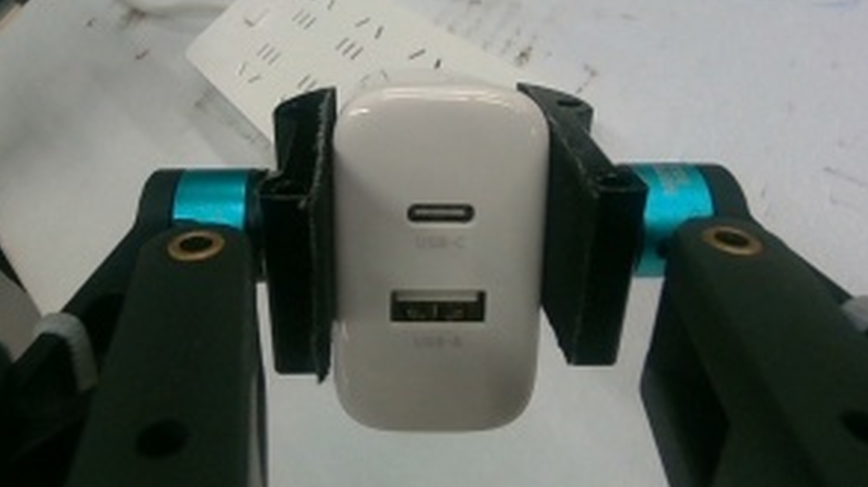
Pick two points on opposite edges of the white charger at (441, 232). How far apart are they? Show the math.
Physical size ≈ 5.4 cm
Endpoints: (441, 84), (441, 429)
Size in pixels = 429 − 84 = 345 px
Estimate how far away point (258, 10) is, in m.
0.35
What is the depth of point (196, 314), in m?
0.06
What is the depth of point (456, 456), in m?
0.21
